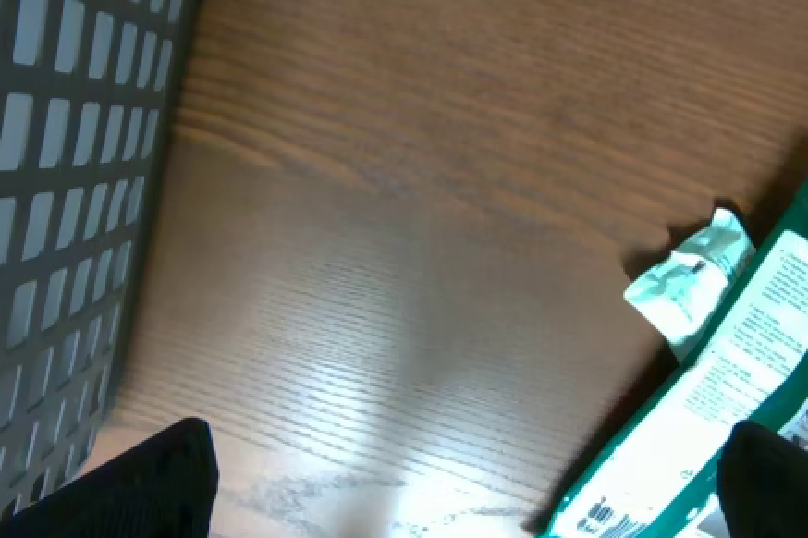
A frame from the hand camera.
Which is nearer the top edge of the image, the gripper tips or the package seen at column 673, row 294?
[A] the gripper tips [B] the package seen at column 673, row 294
[B]
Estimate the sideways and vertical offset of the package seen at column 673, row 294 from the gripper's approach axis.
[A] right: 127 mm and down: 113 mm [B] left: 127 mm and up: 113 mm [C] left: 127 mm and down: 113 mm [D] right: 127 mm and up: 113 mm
[A]
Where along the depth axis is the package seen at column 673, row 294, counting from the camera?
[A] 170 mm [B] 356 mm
[B]
